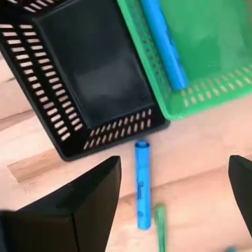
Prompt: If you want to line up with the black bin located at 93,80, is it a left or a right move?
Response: left

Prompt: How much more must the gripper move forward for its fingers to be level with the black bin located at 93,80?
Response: 150mm

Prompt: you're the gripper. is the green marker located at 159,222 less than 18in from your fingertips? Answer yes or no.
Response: yes

